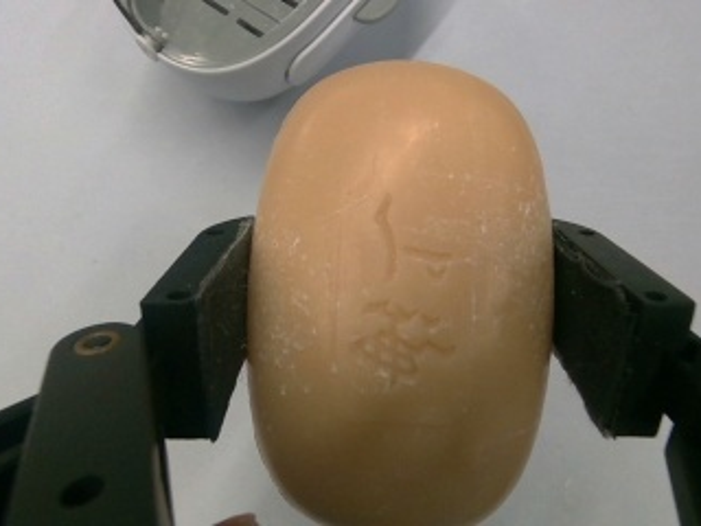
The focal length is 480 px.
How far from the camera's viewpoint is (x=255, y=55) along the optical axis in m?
0.158

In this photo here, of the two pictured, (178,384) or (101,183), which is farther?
(101,183)

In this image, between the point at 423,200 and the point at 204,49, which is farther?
the point at 204,49

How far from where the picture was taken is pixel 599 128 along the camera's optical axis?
0.199 meters

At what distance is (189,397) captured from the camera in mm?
78

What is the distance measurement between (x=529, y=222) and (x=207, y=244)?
6.2 centimetres

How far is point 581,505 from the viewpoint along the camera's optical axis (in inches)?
7.03

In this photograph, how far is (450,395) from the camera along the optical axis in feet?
0.263

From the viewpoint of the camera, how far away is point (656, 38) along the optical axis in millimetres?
203

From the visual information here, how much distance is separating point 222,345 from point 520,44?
0.627 feet

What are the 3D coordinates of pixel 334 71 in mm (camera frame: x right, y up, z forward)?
(-7, 84, 208)

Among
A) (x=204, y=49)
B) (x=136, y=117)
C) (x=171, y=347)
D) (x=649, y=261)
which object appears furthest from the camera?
(x=136, y=117)

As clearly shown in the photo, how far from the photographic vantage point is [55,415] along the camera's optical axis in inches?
2.32

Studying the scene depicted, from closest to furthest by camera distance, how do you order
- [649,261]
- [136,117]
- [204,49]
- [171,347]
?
[171,347]
[204,49]
[649,261]
[136,117]

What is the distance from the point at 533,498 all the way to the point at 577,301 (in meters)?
0.127

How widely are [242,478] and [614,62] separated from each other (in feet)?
0.770

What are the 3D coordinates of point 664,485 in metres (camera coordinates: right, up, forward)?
(0.121, -0.086, 0.178)

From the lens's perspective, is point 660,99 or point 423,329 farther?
point 660,99

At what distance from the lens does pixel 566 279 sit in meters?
0.092

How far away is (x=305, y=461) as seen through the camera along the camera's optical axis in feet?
0.279

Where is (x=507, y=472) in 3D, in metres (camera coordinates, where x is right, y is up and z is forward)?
(0.030, -0.039, 0.088)

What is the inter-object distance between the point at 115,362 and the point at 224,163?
0.152 meters

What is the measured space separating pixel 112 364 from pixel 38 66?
21.6cm
